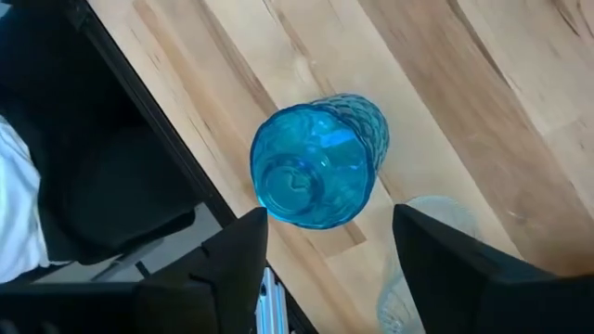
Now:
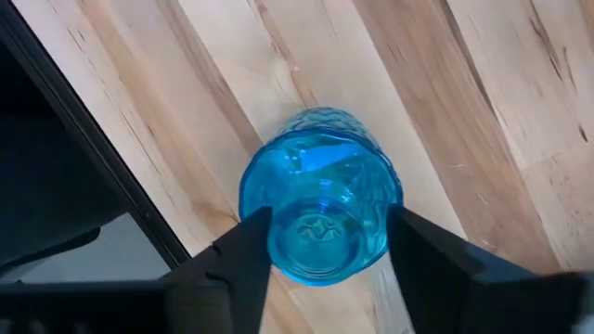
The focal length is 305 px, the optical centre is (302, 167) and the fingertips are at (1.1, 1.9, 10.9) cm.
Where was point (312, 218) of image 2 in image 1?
[290, 170]
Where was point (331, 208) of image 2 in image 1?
[305, 167]
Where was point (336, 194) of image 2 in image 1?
[316, 159]
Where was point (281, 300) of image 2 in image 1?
[318, 265]
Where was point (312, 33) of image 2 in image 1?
[323, 30]
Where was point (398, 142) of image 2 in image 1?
[408, 117]
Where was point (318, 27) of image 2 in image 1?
[328, 23]
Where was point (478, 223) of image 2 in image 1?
[501, 192]
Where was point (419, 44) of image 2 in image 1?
[420, 24]
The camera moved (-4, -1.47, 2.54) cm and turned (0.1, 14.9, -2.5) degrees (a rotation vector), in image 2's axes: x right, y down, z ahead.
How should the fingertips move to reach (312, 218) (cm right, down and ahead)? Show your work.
Same point in image 1: (290, 170)
Lens distortion: small
With the camera's turn undone = (290, 170) rotated by (-0.1, -14.9, 2.5) degrees = (208, 168)
Parallax in x = 208 - 312 = -104 px
Pixels from centre = 208 - 302 = -94 px
Depth = (focal length * move right - pixels from centre * move ahead) / parallax = (305 * (-4) - (-94) * 2.54) / (-104) = (-1220 - (-238.76)) / (-104) = -981.24 / (-104) = 9.4 cm
Right of the camera = (x - centre x) * depth / focal length = (312 - 302) * 9.4 / 305 = 0.3 cm
Down from the camera = (y - centre y) * depth / focal length = (218 - 167) * 9.4 / 305 = 1.6 cm
Offset = (right, down, depth) - fingertips = (0.3, 1.6, 9.4) - (1.1, 1.9, 10.9) = (-0.8, -0.3, -1.5) cm
Between the fingers? yes
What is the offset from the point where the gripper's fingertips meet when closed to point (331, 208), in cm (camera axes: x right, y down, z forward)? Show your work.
Same point in image 1: (305, 167)
Lens distortion: small
With the camera's turn undone = (305, 167) rotated by (-0.1, -14.9, 2.5) degrees = (224, 166)
Parallax in x = 224 - 331 = -107 px
Pixels from centre = 224 - 302 = -78 px
Depth = (focal length * move right - pixels from centre * move ahead) / parallax = (305 * (-4) - (-78) * 2.54) / (-107) = (-1220 - (-198.12)) / (-107) = -1021.88 / (-107) = 9.6 cm
Right of the camera = (x - centre x) * depth / focal length = (331 - 302) * 9.6 / 305 = 0.9 cm
Down from the camera = (y - centre y) * depth / focal length = (208 - 167) * 9.6 / 305 = 1.3 cm
Offset = (right, down, depth) - fingertips = (0.9, 1.3, 9.6) - (1.1, 1.9, 10.9) = (-0.2, -0.6, -1.3) cm
Between the fingers? maybe
